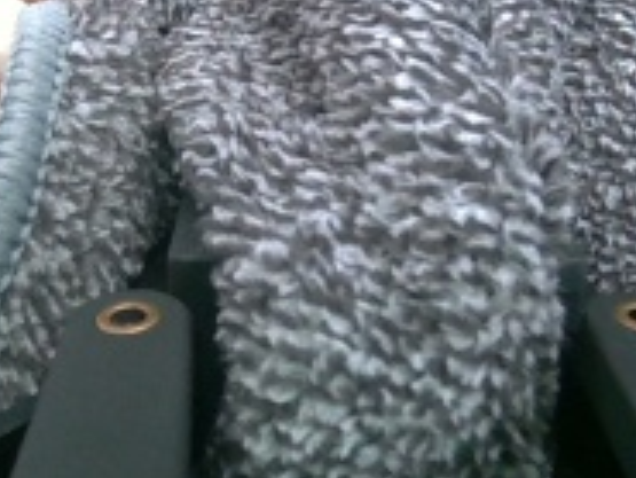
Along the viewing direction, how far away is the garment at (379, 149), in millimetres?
78 millimetres.
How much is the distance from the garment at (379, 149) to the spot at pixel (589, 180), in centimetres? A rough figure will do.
My estimate is 3 centimetres.
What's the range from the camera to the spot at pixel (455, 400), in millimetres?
Roughly 73 millimetres from the viewpoint.
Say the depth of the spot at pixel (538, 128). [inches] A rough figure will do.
The spot at pixel (538, 128) sits about 3 inches away.
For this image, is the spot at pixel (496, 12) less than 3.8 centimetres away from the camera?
nope
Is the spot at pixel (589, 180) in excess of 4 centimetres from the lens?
yep
